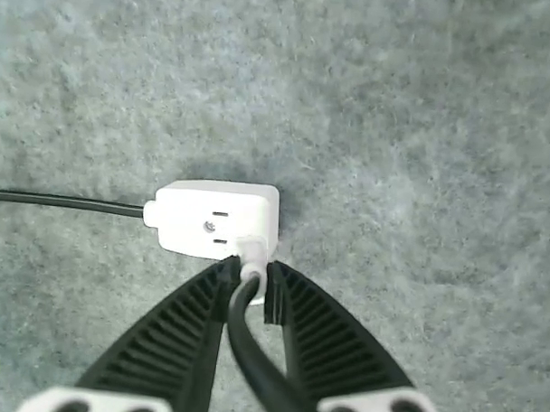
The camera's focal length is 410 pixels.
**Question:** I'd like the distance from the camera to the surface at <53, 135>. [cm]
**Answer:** 18.5 cm

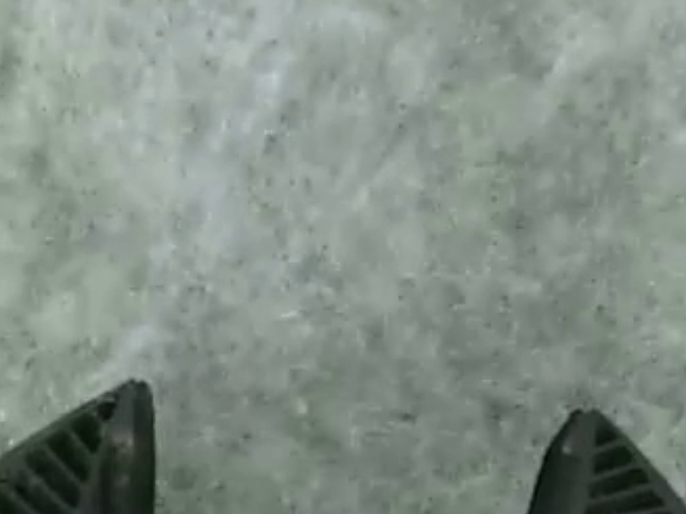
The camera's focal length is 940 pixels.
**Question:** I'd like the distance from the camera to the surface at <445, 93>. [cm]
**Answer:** 14.9 cm

